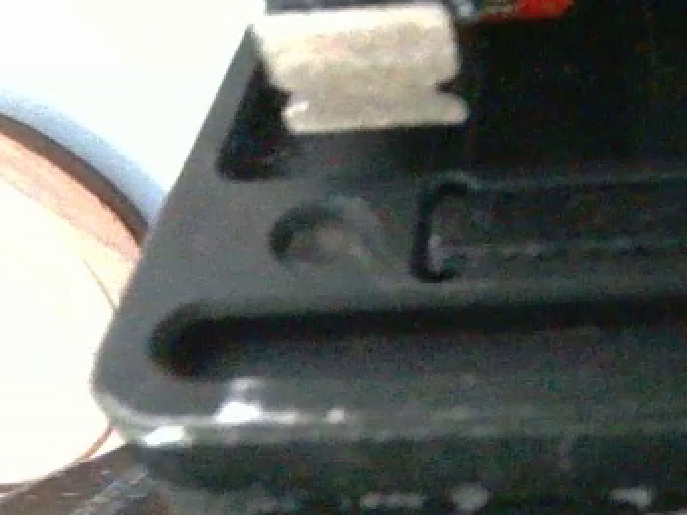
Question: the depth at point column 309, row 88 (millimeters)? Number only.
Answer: 45

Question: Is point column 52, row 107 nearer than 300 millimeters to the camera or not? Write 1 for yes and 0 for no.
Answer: 1

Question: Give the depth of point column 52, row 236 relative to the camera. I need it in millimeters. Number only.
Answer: 165

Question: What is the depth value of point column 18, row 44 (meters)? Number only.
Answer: 0.159

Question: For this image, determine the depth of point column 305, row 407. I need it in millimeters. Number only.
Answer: 37

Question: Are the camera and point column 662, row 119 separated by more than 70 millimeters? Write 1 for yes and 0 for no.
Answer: 0

